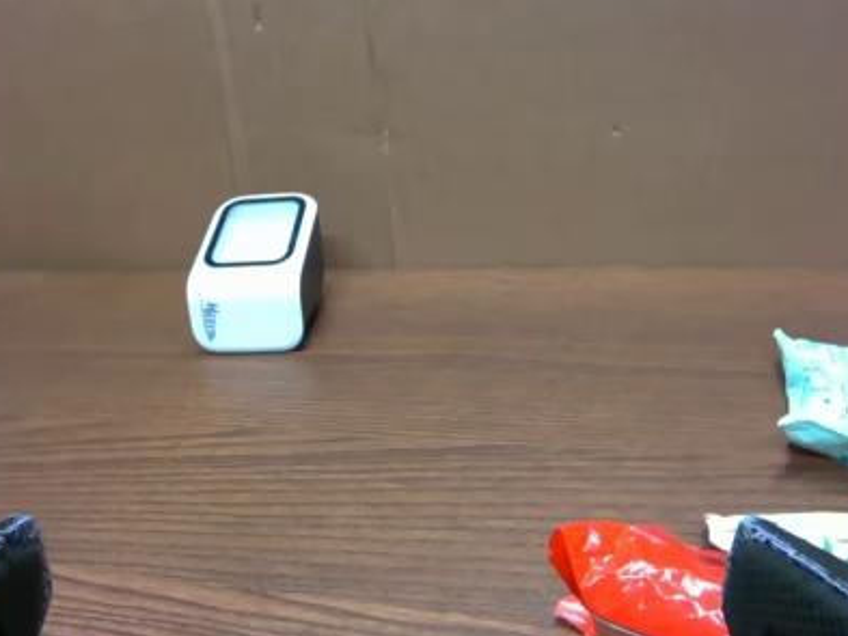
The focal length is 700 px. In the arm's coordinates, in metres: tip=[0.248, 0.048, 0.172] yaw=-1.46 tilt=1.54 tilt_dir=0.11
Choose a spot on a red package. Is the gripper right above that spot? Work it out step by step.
Red package: at (644, 581)
Going straight down, the gripper lands: below the image
Error right in the image ≈ 0.078 m
Error up in the image ≈ 0.106 m
Image right, in the arm's axes = (cos(yaw), sin(yaw)) = (cos(-1.46), sin(-1.46)) = (0.111, -0.994)
Image up, in the arm's axes = (-sin(yaw), cos(yaw)) = (0.994, 0.111)
Move = error right · image right + error up · image up = 0.078 · (0.111, -0.994) + 0.106 · (0.994, 0.111) = (0.114, -0.066) m
New position = tip + move = (0.248, 0.048) + (0.114, -0.066) = (0.362, -0.018) m
Length of the move = √(0.114² + (-0.066)²) = 0.132 m
Lined up (within 0.02 m)? 0.132 ≥ 0.02, so no
